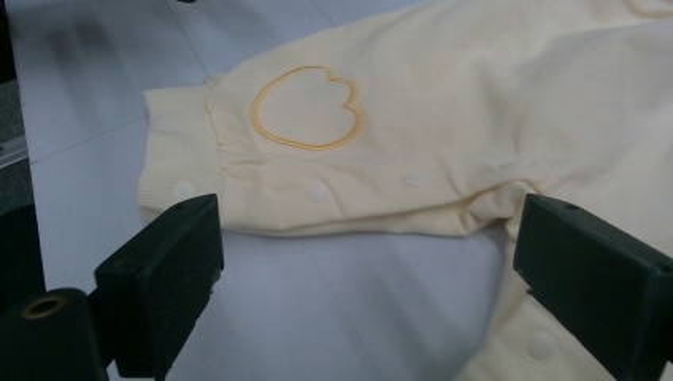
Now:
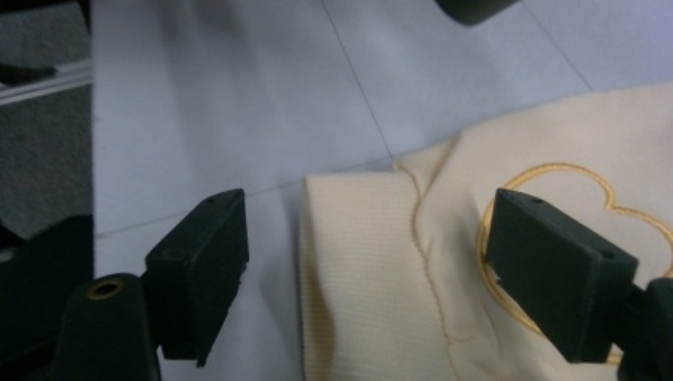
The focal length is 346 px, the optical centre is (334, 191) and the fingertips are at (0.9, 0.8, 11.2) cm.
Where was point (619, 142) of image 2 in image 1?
[340, 50]
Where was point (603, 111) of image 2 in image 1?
[334, 37]
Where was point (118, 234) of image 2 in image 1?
[48, 158]
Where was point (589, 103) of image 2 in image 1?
[323, 33]
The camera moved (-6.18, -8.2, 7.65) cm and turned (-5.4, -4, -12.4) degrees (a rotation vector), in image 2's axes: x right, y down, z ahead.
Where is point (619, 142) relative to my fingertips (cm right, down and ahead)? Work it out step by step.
Same point in image 1: (340, 50)
Lens distortion: small
Without the rotation = (340, 50) rotated by (5.4, 4, 12.4) degrees = (400, 17)
Shift in x = 400 − 619 = -219 px
Pixels from centre = 400 − 334 = 66 px
Depth = (focal length × move right − pixels from centre × move ahead) / shift = (346 × (-6.18) − 66 × 7.65) / (-219) = (-2138.28 − 504.9) / (-219) = -2643.18 / (-219) = 12.1 cm
Right of the camera = (x − centre x) × depth / focal length = (619 − 334) × 12.1 / 346 = 10.0 cm
Down from the camera = (y − centre y) × depth / focal length = (142 − 191) × 12.1 / 346 = -1.7 cm
Offset = (right, down, depth) − fingertips = (10.0, -1.7, 12.1) − (0.9, 0.8, 11.2) = (9.1, -2.5, 0.9) cm
Is that point where the fingertips would close? no
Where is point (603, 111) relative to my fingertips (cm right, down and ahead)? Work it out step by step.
Same point in image 1: (334, 37)
Lens distortion: small
Without the rotation = (334, 37) rotated by (5.4, 4, 12.4) degrees = (397, 2)
Shift in x = 397 − 603 = -206 px
Pixels from centre = 397 − 334 = 63 px
Depth = (focal length × move right − pixels from centre × move ahead) / shift = (346 × (-6.18) − 63 × 7.65) / (-206) = (-2138.28 − 481.95) / (-206) = -2620.23 / (-206) = 12.7 cm
Right of the camera = (x − centre x) × depth / focal length = (603 − 334) × 12.7 / 346 = 9.9 cm
Down from the camera = (y − centre y) × depth / focal length = (111 − 191) × 12.7 / 346 = -2.9 cm
Offset = (right, down, depth) − fingertips = (9.9, -2.9, 12.7) − (0.9, 0.8, 11.2) = (9.0, -3.7, 1.5) cm
Is that point where the fingertips would close? no
